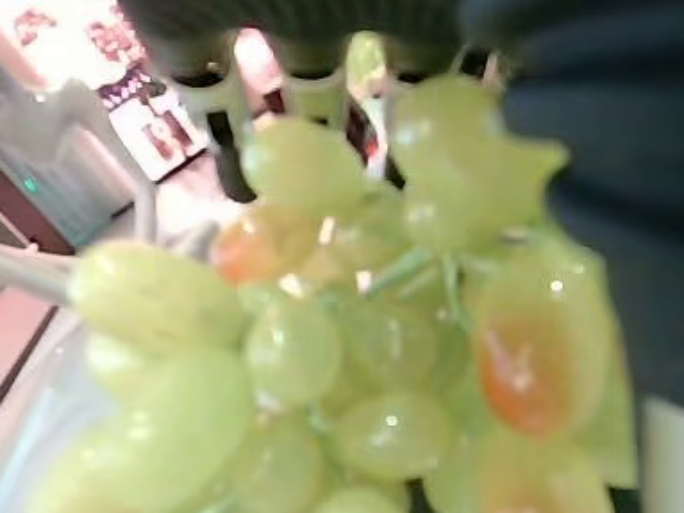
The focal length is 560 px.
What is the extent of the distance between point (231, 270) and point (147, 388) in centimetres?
3.8

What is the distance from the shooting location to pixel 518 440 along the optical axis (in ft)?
0.345

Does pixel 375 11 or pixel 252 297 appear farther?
pixel 252 297

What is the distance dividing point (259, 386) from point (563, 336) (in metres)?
0.059

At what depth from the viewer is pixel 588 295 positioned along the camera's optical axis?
0.331ft

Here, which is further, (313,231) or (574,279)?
(313,231)

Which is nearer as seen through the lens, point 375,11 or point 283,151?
point 375,11

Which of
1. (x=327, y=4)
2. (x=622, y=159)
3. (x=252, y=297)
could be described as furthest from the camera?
(x=252, y=297)

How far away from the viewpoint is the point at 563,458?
100mm

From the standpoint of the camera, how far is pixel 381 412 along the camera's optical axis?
0.370 feet

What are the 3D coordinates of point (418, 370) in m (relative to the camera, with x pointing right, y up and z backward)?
(0.016, -0.024, -0.115)

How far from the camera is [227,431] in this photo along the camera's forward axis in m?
0.107

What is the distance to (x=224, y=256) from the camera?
5.60 inches

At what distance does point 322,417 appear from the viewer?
0.385ft

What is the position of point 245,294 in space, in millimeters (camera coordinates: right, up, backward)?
(-22, -9, -126)

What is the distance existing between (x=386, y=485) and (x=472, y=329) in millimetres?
40

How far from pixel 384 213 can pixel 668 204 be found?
0.262ft

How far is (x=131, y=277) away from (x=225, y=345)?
0.022 metres

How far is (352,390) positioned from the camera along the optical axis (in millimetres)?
116

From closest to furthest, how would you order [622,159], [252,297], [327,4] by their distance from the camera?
[622,159] < [327,4] < [252,297]

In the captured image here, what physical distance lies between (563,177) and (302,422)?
76 millimetres

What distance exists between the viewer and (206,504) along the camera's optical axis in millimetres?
110

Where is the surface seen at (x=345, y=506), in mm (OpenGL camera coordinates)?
(1, -51, -109)
